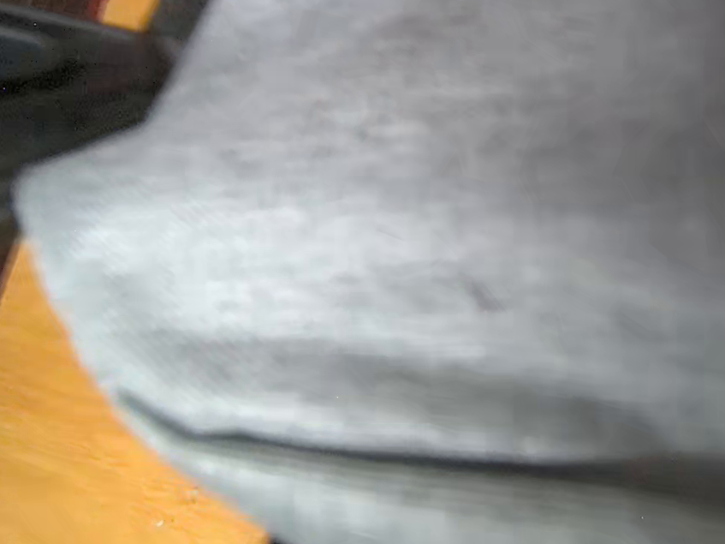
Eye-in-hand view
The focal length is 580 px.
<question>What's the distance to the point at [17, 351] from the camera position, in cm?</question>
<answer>~36 cm</answer>
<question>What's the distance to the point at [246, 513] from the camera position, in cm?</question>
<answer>~7 cm</answer>
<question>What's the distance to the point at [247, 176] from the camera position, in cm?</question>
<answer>~6 cm</answer>
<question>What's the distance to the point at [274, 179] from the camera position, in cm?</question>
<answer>~6 cm</answer>
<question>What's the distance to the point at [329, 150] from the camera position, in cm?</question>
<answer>~6 cm</answer>
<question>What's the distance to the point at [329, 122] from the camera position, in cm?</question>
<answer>~6 cm</answer>
